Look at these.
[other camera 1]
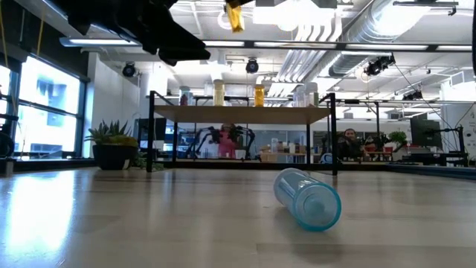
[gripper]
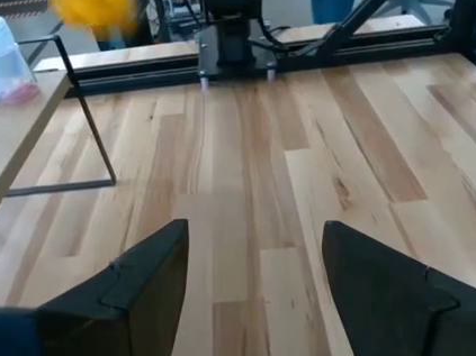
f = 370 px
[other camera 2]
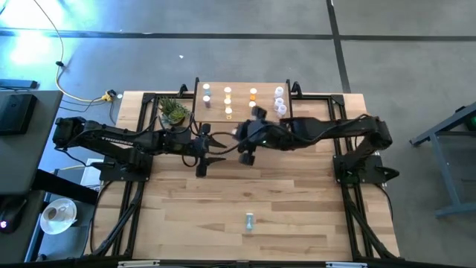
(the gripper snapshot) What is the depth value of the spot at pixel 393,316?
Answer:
About 72 mm
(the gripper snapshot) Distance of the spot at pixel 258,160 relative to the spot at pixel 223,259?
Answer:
About 144 mm
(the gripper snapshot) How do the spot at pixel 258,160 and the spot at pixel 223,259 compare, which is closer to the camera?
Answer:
The spot at pixel 223,259
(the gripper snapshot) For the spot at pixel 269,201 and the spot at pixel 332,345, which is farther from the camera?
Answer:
The spot at pixel 269,201
